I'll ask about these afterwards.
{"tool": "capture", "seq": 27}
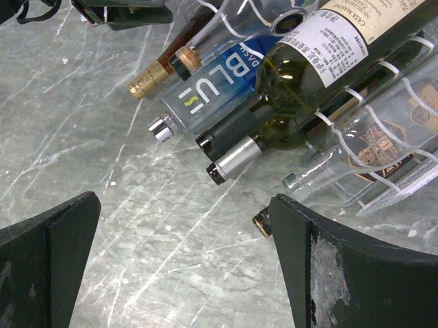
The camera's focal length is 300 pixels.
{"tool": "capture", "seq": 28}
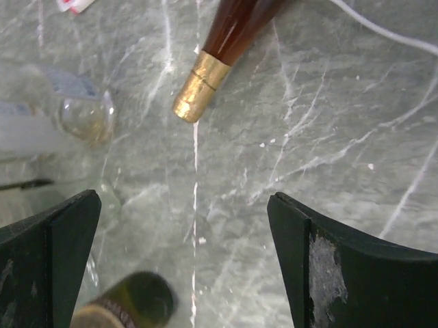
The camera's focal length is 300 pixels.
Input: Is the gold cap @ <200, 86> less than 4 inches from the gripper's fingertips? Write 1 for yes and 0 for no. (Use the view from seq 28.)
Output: 0
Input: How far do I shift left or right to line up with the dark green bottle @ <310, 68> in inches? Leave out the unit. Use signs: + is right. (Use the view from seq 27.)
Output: 4.0
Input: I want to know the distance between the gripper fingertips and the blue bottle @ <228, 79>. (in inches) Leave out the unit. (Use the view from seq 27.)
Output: 10.2
